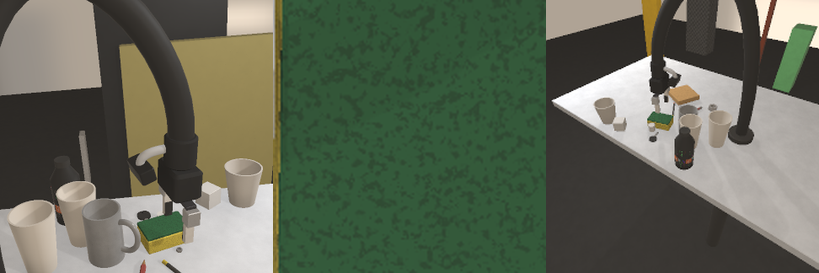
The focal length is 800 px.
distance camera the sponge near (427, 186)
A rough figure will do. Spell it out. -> fourteen centimetres
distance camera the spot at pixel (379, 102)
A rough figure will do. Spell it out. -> thirteen centimetres
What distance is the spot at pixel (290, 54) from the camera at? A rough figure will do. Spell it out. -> thirteen centimetres
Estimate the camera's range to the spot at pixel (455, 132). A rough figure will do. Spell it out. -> fourteen centimetres
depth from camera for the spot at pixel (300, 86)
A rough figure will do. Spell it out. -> thirteen centimetres
